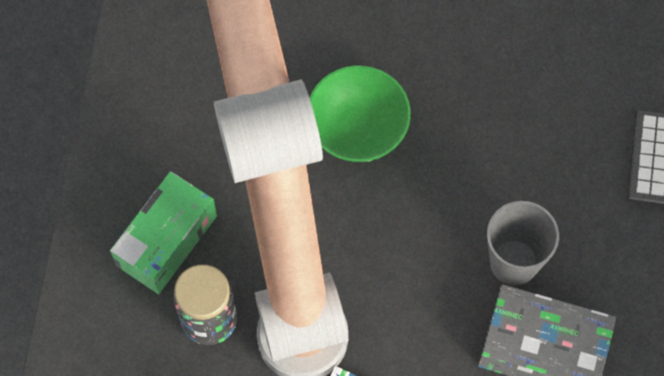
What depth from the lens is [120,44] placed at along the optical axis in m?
2.313

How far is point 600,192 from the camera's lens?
2.235 meters

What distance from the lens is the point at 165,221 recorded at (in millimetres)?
2150

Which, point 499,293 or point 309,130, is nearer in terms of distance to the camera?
point 309,130

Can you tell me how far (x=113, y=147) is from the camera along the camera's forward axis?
2.259m

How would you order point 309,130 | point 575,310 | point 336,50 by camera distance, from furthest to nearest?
1. point 336,50
2. point 575,310
3. point 309,130

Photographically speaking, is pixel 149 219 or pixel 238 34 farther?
pixel 149 219

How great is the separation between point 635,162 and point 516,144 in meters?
0.160

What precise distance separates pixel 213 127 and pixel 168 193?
147mm

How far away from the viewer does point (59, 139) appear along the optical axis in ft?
10.748

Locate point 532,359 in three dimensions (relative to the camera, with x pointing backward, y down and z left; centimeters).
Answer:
(-209.5, 21.4, -25.1)

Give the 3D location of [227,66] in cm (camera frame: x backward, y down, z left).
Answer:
(-180.8, -13.1, 11.3)

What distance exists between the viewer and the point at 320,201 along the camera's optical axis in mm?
2232

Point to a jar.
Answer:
(205, 305)

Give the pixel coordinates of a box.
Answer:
(164,232)

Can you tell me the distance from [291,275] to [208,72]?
46.0 cm

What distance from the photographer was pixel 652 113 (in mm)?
2260

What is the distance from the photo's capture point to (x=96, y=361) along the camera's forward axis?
2157mm

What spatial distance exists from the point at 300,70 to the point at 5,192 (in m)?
1.122
